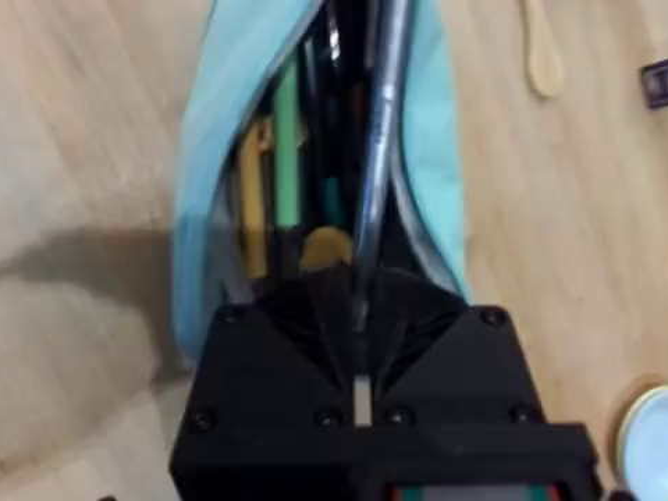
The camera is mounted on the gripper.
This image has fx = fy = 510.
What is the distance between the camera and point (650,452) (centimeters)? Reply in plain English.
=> Measured from the camera, point (650,452) is 34.1 cm away.
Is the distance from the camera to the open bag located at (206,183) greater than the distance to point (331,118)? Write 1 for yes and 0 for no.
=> 0
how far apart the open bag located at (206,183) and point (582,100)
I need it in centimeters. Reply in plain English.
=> Straight-line distance, the open bag located at (206,183) to point (582,100): 26.1 cm.
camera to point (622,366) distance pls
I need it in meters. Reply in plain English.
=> The z-distance from the camera to point (622,366) is 0.342 m.
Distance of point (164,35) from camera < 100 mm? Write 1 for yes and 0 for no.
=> 0
